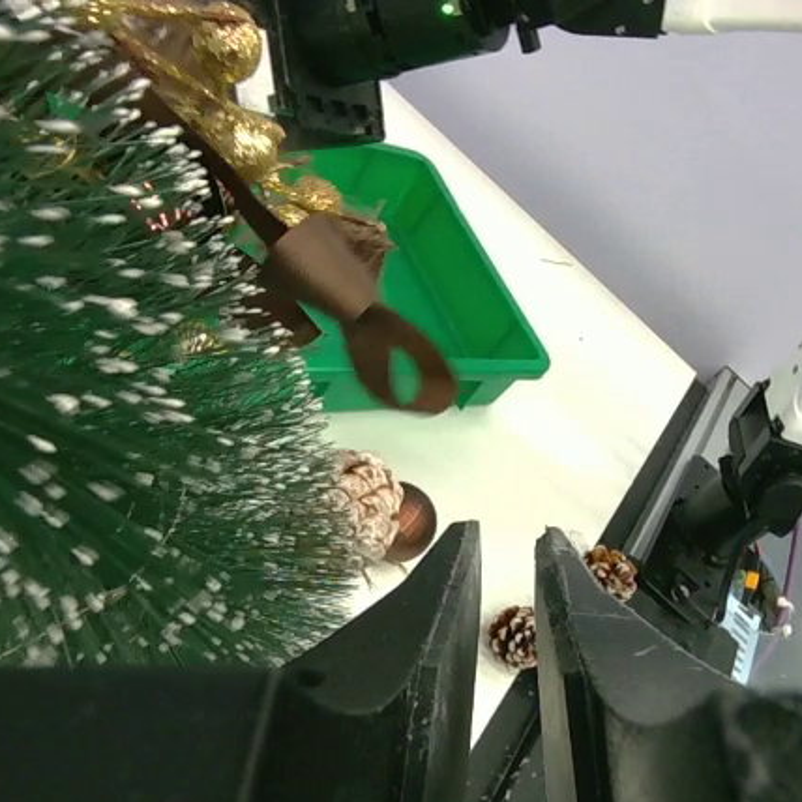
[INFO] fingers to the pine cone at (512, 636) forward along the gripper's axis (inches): 5
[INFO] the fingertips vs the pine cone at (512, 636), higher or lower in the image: higher
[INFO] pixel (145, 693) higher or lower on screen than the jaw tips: lower
